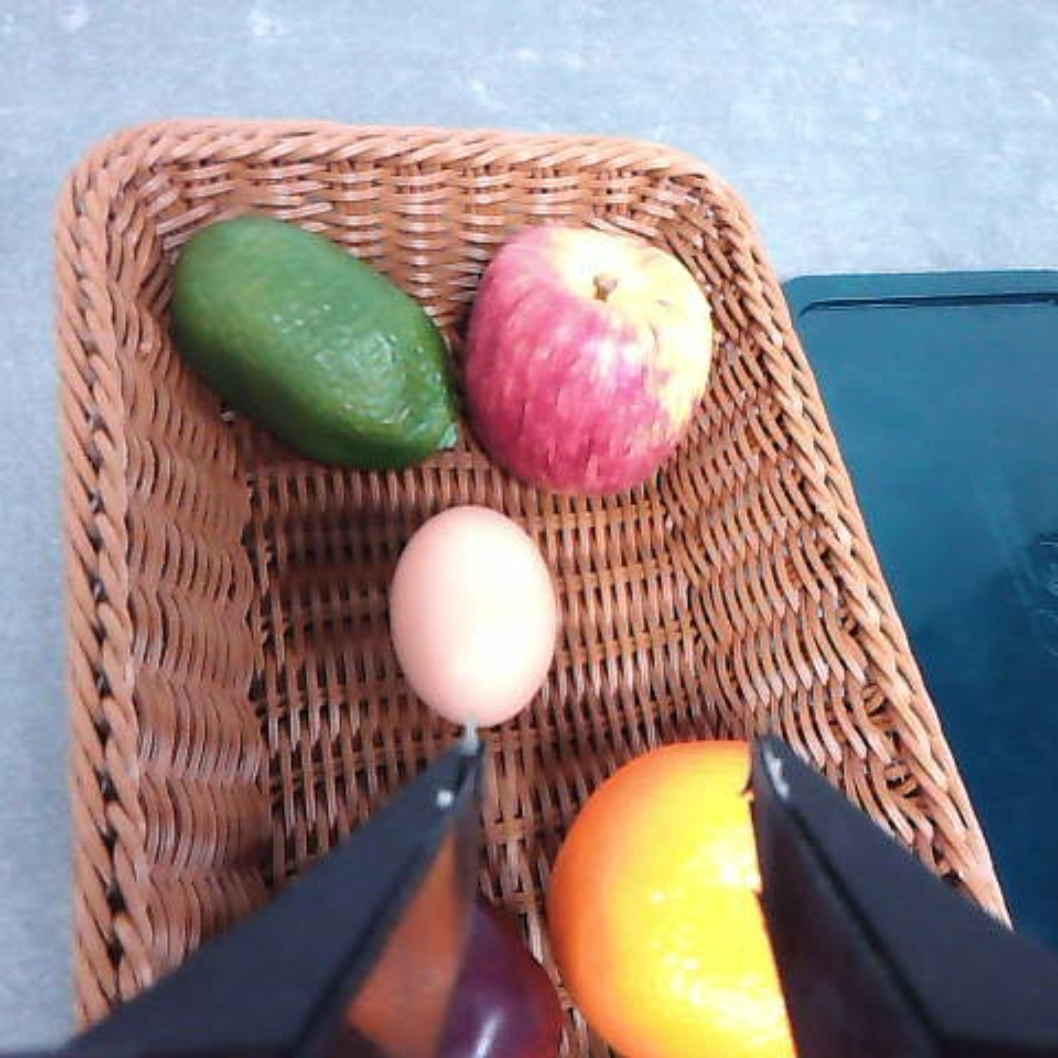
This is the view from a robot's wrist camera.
Suppose the basket at pixel column 243, row 710 and a cup placed at the exact middle of the image trade positions. Which way does the basket at pixel column 243, row 710 travel, left or right?
Right
If the picture were mirrored horizontally, on which side of the green fruit at pixel column 294, row 329 would the red apple at pixel column 587, row 362 show up, right or left?
Left
For an observer opposite the camera and looking at it, does the orange at pixel column 666, row 959 appear to the left of the green fruit at pixel column 294, row 329?
Yes
